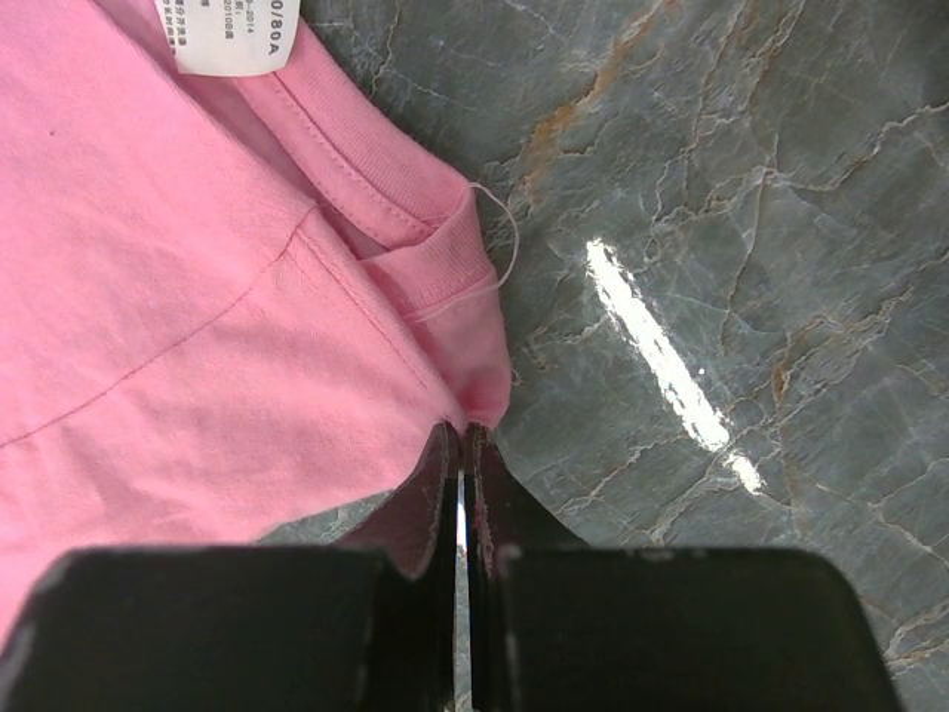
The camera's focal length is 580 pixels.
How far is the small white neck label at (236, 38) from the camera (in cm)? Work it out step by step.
Real span ≈ 3.2 cm
Edges: (166, 38), (292, 38)
Span in pixels = 292 - 166 = 126 px
Distance = focal length × real span / span in pixels = 580 × 3.2 / 126 = 14.7 cm
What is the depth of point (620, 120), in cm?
14.2
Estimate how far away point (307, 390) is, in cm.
15.9
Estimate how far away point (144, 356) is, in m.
0.163
